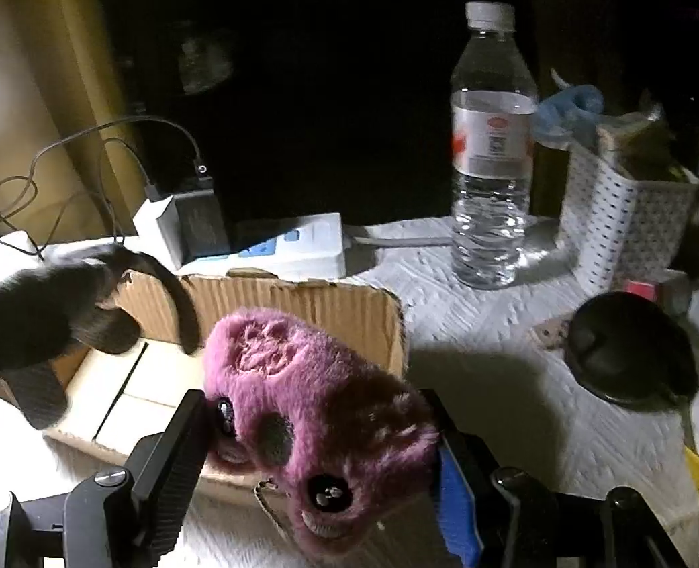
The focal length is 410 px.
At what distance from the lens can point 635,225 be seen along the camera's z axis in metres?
0.27

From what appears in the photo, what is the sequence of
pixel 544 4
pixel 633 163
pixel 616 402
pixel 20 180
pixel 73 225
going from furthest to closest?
1. pixel 544 4
2. pixel 73 225
3. pixel 20 180
4. pixel 633 163
5. pixel 616 402

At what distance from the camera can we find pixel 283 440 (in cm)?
9.9

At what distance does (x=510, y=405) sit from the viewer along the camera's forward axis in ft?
0.82

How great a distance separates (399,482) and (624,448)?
8.44 inches

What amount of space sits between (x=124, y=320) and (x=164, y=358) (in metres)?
0.12

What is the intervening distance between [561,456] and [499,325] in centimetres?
11.7

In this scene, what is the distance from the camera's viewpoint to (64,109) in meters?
0.42

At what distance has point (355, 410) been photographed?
0.10m

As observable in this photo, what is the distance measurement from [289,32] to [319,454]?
546 millimetres

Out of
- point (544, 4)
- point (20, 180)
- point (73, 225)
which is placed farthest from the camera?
point (544, 4)

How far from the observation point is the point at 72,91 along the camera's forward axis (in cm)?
40.4

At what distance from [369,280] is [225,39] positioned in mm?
387

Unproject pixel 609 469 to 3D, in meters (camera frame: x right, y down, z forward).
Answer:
(0.165, 0.113, 0.202)

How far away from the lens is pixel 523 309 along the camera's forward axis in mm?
316

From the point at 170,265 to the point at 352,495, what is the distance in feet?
1.00

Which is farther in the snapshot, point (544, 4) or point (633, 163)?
point (544, 4)

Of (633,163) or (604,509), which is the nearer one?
(604,509)

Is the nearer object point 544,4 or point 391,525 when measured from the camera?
point 391,525

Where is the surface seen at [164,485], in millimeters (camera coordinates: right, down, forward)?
(-38, 43, 74)

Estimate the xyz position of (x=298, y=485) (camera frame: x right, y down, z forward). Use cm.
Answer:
(-1.2, 5.0, 9.3)

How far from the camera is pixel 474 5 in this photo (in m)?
0.22

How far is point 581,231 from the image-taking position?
32.6 centimetres
